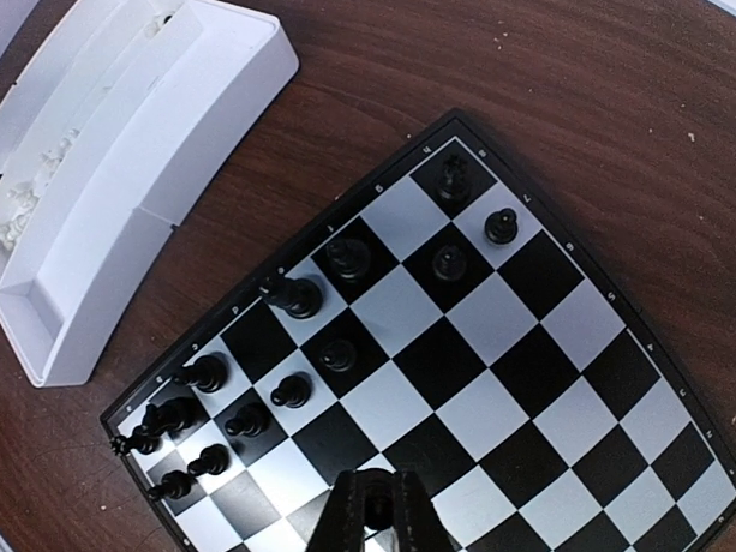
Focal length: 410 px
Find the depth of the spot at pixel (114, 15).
The spot at pixel (114, 15) sits about 0.249 m away.

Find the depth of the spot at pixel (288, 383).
The spot at pixel (288, 383) sits about 0.184 m away.

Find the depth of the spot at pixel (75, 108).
The spot at pixel (75, 108) sits about 0.269 m away.

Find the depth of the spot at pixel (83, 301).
The spot at pixel (83, 301) sits about 0.193 m away.

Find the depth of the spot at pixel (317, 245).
The spot at pixel (317, 245) sits about 0.199 m away.

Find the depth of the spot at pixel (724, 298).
The spot at pixel (724, 298) sits about 0.171 m away.

